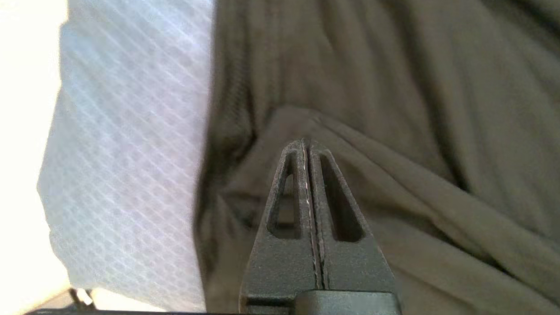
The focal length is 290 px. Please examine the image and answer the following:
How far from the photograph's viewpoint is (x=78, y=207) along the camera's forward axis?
0.586 feet

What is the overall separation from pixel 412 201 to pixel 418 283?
42 millimetres

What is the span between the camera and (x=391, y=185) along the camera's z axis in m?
0.14

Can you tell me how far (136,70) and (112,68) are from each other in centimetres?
1.7

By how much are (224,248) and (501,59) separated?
0.16 m

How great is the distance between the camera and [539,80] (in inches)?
5.29

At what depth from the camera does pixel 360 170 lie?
0.467 feet

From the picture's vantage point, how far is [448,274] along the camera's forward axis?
142 mm

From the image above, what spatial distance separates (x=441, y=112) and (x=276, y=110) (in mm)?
78

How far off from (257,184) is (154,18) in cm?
10.9

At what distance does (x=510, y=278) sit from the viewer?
0.14 metres

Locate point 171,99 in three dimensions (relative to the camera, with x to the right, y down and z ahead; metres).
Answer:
(-0.059, -0.031, 0.159)

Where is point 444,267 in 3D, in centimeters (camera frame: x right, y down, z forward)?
(8.0, 5.3, 14.1)

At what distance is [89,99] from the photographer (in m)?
0.17

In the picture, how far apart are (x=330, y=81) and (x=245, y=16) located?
5.4 centimetres

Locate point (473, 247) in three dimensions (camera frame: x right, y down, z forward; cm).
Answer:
(9.4, 4.4, 14.1)

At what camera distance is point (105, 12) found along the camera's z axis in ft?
0.56

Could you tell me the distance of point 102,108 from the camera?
16.8 centimetres
